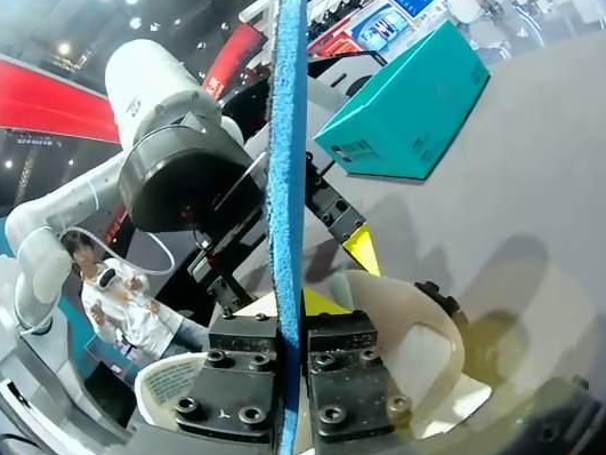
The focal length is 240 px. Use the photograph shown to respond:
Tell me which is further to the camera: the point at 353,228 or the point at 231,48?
the point at 231,48

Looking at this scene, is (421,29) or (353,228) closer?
(353,228)

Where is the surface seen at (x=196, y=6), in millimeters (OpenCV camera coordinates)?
(-2518, -5213, 3525)

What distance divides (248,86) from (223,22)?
4856 mm

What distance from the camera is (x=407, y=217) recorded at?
0.993 feet

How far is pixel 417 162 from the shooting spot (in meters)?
0.31

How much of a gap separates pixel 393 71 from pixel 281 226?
671 millimetres

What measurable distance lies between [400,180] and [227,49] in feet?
22.85

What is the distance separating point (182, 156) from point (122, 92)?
16.4 centimetres

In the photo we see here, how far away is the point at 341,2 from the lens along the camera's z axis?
16.639ft

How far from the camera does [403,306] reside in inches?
3.73

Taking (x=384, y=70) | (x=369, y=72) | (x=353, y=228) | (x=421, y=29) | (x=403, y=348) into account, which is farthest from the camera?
(x=421, y=29)

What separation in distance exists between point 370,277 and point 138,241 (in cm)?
300.1

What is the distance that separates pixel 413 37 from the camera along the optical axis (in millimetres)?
4590

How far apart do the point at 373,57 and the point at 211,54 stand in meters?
4.97

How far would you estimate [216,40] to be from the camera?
15.917ft

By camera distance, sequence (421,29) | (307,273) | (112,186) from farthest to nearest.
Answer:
(421,29)
(112,186)
(307,273)

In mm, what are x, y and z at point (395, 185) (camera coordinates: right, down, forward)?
(160, -69, 391)

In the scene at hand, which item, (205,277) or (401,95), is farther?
(401,95)

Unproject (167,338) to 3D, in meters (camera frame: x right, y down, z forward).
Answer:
(-0.771, 0.670, 1.142)

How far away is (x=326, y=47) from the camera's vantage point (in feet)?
18.39

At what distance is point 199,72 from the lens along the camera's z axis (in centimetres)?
508.7

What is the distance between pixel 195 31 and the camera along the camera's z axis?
166.05 inches
